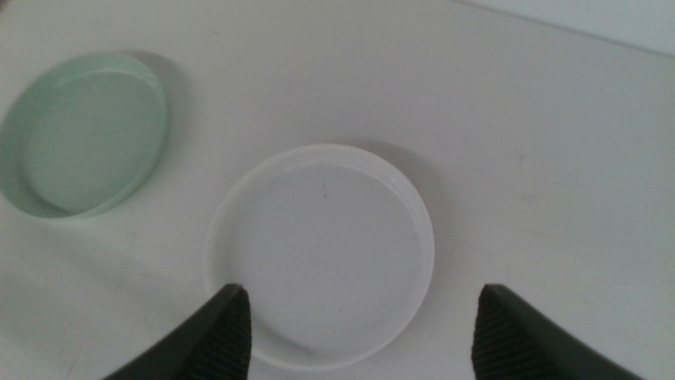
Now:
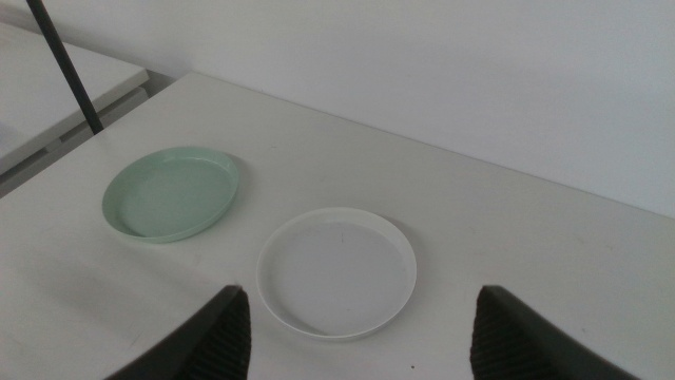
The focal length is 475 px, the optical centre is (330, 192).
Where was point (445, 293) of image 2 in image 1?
[477, 270]
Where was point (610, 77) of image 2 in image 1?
out of view
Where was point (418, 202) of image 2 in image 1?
[432, 113]
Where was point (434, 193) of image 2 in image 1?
[456, 95]
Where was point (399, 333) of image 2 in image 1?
[413, 339]
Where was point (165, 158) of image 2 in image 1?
[67, 79]
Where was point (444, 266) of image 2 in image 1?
[475, 223]
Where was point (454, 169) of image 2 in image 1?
[486, 46]
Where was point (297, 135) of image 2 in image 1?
[248, 11]
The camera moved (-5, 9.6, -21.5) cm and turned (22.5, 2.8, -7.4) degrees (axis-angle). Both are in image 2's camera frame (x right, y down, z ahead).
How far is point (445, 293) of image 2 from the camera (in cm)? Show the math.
In image 1: (477, 270)
Lens distortion: small
With the camera's turn undone = (477, 270) rotated by (-22.5, -2.8, 7.4) degrees = (448, 505)
Disparity in y = 505 - 293 = 212 px
Pixels from centre = 505 - 192 = 313 px
Depth = (focal length * move down - pixels from centre * move ahead) / disparity = (475 * 9.6 - 313 * (-21.5)) / 212 = (4560 - (-6729.5)) / 212 = 11289.5 / 212 = 53.3 cm
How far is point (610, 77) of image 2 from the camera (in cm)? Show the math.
In image 1: out of view, so can't triangulate
Depth ≈ 53.4 cm
